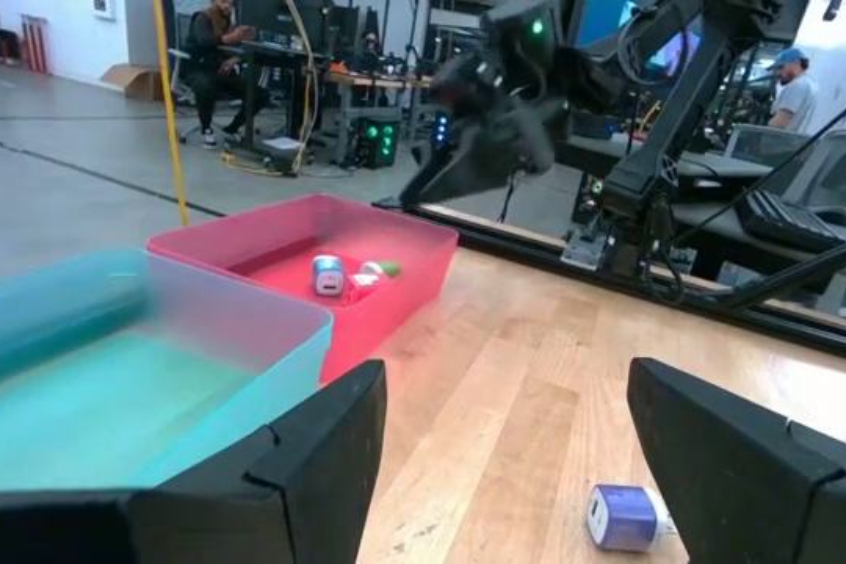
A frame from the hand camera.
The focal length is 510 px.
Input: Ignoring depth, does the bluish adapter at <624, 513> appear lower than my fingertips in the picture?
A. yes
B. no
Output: A. yes
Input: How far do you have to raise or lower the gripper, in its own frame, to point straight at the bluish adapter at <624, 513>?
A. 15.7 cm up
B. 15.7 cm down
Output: B. 15.7 cm down
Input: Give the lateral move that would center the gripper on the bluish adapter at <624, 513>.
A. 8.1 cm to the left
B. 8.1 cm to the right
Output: B. 8.1 cm to the right
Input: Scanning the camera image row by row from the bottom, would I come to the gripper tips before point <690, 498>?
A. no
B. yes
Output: A. no
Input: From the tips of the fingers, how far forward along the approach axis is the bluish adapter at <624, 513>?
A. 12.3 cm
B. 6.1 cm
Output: A. 12.3 cm
